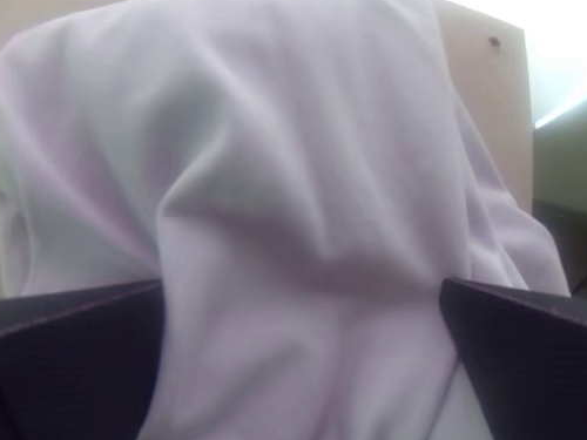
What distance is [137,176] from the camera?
0.09 meters

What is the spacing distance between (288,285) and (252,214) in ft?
0.07

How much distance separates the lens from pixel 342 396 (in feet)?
0.32

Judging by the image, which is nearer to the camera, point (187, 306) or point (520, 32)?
point (187, 306)

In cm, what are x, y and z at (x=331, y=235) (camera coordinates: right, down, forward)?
(0.9, 0.4, 9.5)

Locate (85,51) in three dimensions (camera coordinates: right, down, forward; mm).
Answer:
(-60, -46, 96)

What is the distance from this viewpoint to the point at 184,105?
3.56 inches

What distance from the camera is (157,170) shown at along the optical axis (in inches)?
3.66

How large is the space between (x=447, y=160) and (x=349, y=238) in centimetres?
3.4

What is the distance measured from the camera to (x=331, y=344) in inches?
3.84

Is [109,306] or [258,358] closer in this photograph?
[109,306]

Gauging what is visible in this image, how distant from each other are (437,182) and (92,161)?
0.296 feet

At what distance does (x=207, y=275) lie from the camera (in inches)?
3.58

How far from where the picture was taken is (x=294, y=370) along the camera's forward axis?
9.4 centimetres

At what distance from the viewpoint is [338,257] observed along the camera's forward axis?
0.10 meters

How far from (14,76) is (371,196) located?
0.380ft

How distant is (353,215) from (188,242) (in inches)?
1.53

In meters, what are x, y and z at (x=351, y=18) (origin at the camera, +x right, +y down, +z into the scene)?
(0.017, -0.059, 0.107)

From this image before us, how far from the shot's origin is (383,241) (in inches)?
3.79

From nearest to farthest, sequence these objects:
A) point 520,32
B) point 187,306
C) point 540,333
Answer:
point 540,333
point 187,306
point 520,32

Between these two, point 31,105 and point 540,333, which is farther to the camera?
point 31,105

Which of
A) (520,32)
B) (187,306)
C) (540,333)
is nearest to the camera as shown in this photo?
(540,333)
